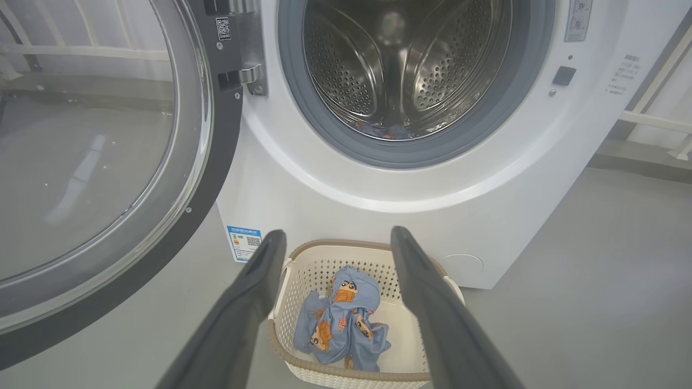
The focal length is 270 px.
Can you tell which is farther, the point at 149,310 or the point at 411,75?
the point at 411,75

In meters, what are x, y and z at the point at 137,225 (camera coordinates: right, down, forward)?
(-0.177, 0.032, 0.218)

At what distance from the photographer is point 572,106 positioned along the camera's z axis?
1.099 feet

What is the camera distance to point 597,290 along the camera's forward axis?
0.586 m

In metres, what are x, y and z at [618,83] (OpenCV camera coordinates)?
(0.329, -0.128, 0.304)

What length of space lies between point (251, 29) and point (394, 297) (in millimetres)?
523

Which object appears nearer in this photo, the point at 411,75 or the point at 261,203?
the point at 261,203

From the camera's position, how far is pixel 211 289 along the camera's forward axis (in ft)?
1.756

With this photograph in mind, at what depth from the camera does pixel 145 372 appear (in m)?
0.407

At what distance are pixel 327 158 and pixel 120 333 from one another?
1.590ft

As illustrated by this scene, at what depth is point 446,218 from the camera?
1.480 ft

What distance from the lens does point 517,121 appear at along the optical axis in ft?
1.186

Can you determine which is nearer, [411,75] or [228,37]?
[228,37]

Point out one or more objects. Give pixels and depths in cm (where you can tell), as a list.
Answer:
- open door (108,162)
- basket (303,260): 48.3 cm

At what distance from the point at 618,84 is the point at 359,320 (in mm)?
478

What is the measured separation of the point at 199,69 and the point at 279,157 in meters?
0.178

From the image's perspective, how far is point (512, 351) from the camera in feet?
1.545

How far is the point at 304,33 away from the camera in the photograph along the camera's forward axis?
31.3 centimetres
